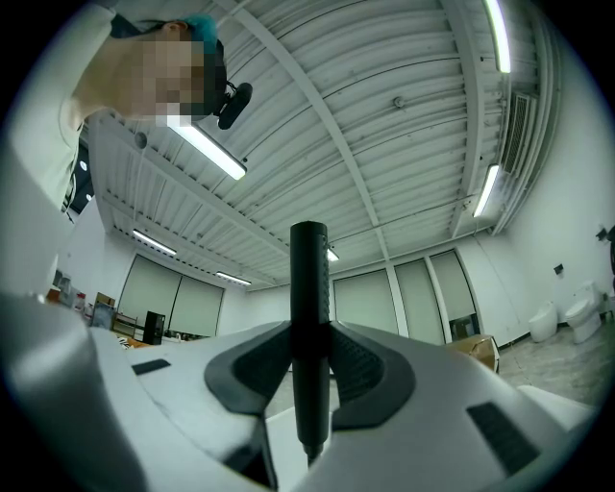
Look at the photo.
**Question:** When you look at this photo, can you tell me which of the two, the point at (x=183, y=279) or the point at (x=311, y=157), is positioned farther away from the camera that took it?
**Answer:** The point at (x=183, y=279)

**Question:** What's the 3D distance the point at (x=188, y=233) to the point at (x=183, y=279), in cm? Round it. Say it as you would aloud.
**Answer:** Two hundred fifty-eight centimetres

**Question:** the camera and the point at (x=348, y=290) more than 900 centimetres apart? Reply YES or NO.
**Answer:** NO

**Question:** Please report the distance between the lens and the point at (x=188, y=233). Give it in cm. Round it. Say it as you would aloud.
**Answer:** Two hundred eighty-three centimetres

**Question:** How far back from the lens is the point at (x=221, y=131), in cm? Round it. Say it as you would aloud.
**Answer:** One hundred twenty-one centimetres

